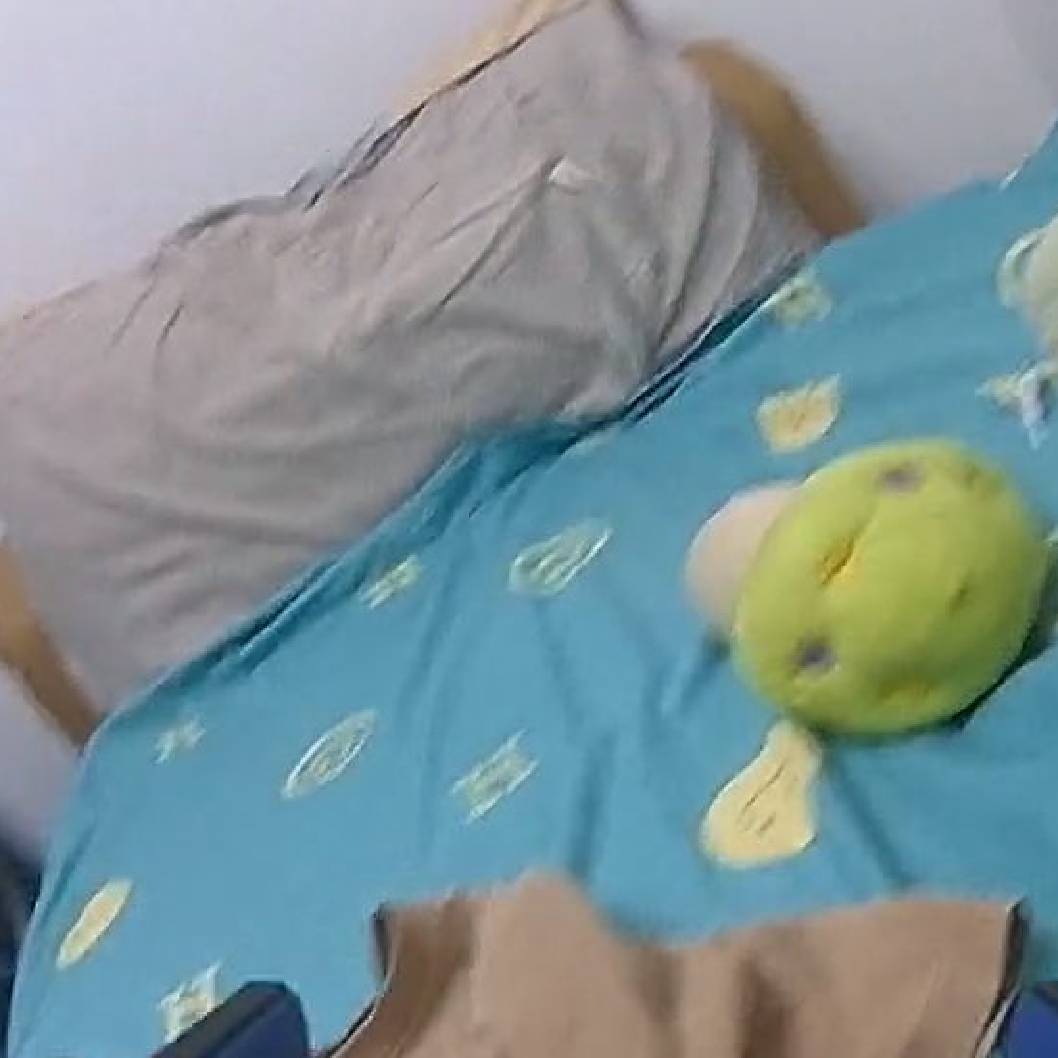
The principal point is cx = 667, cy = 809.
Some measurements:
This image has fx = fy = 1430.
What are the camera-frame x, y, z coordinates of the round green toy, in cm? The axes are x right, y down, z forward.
[8.5, -3.2, 56.3]
